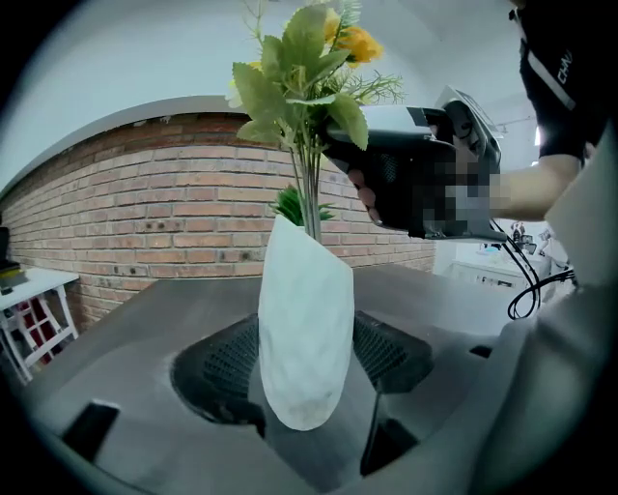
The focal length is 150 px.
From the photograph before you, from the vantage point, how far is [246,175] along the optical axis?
522 millimetres

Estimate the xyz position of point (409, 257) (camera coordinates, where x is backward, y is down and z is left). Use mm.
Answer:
(-942, 88, -739)

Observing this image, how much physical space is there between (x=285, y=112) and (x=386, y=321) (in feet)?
1.259

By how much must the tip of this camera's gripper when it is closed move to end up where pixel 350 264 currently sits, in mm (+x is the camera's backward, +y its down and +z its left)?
(-633, 45, -207)

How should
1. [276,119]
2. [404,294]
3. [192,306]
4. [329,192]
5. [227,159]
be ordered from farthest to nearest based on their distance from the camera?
[329,192] → [227,159] → [404,294] → [192,306] → [276,119]

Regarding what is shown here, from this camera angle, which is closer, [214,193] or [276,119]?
[276,119]

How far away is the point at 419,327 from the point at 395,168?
32.7 centimetres

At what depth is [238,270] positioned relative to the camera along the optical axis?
0.548 metres

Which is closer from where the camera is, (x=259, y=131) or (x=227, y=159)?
(x=259, y=131)

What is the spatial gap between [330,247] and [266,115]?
639 mm

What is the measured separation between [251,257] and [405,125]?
0.589 metres

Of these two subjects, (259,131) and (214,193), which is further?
(214,193)

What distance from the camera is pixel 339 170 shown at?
2.195 feet

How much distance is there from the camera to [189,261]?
472mm

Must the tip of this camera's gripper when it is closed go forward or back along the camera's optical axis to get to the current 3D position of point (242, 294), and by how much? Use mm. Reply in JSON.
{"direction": "forward", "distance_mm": 299}

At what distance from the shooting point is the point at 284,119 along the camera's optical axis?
78 mm

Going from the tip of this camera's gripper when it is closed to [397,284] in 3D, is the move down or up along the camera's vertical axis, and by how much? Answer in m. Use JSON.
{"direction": "down", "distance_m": 0.097}

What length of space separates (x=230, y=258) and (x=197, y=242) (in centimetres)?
14.4

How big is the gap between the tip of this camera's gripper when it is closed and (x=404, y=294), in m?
0.443

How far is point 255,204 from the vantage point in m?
0.547

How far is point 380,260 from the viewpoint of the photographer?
825mm

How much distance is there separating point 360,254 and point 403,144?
0.725 metres

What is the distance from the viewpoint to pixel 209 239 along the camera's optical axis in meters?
0.495

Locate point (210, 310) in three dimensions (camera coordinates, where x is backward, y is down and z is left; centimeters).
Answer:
(-30.2, 16.1, 24.1)

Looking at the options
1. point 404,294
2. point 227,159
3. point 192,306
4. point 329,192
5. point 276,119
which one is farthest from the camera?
point 329,192

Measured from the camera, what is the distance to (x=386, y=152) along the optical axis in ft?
0.314

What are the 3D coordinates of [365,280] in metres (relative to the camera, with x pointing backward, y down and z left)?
(-0.556, 0.142, -0.227)
